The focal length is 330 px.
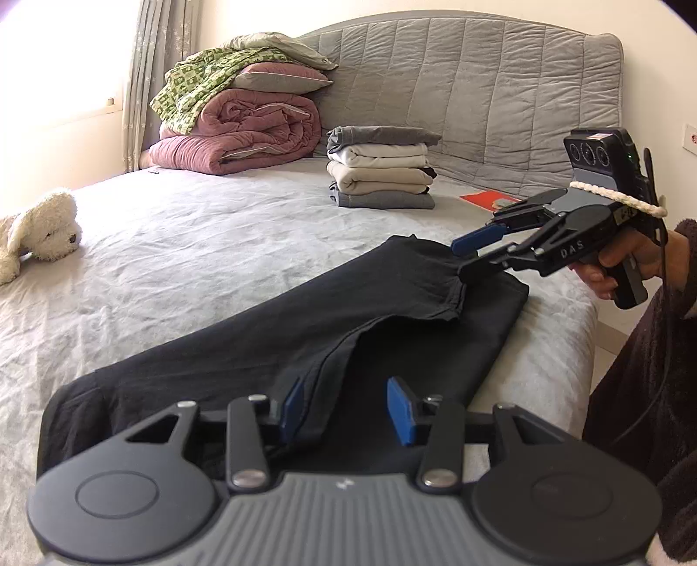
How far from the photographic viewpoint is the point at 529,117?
0.710 m

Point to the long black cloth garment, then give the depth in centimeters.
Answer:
(270, 348), 21.4 centimeters

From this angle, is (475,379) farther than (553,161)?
No

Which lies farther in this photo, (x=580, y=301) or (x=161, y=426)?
(x=580, y=301)

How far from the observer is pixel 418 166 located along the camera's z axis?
610 millimetres

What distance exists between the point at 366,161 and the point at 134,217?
1.626 feet

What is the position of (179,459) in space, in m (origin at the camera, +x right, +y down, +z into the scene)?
(-0.037, 0.034, 0.060)

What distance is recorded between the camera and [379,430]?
173mm

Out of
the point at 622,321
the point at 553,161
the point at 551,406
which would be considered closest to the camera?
the point at 551,406

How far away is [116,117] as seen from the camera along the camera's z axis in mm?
1639

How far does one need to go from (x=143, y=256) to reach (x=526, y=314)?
489mm

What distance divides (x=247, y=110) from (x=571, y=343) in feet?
3.771

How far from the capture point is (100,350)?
8.71 inches

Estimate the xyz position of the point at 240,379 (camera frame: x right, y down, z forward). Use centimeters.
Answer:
(-6.4, 4.5, 19.1)

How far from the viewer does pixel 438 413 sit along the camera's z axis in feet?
0.292

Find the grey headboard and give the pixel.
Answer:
(479, 96)

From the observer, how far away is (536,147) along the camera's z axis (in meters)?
0.722

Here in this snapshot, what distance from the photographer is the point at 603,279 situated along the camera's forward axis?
0.765 ft

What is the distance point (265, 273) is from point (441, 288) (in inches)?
7.43
